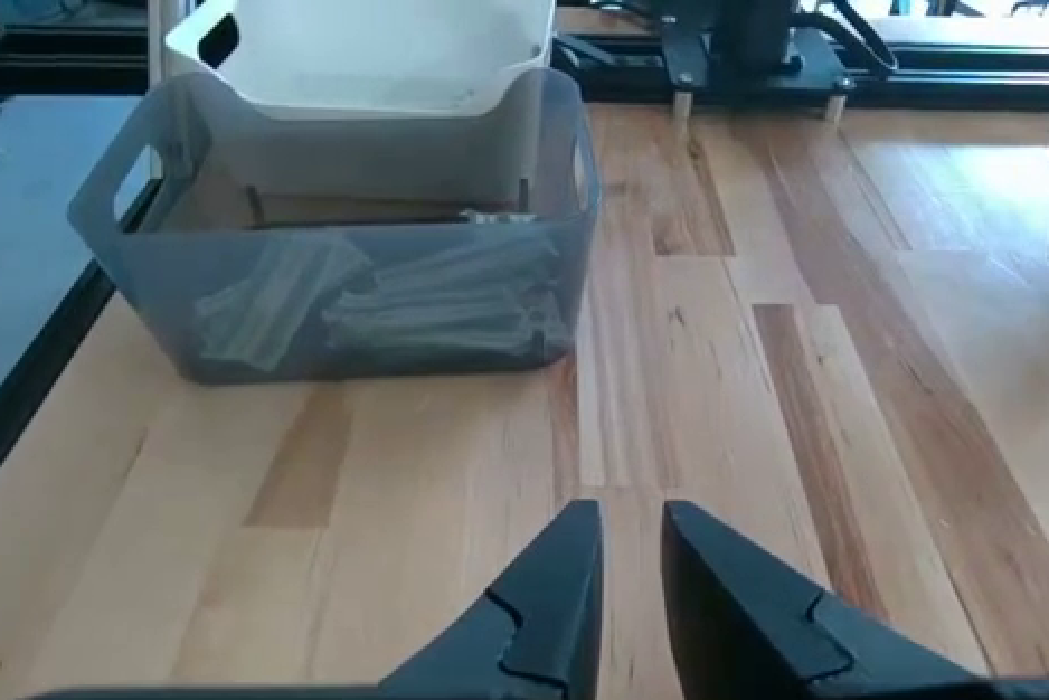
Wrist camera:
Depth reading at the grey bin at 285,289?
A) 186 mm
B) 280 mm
B
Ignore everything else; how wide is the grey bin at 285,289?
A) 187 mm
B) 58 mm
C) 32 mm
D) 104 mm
A
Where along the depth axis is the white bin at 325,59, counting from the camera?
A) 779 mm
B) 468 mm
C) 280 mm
B
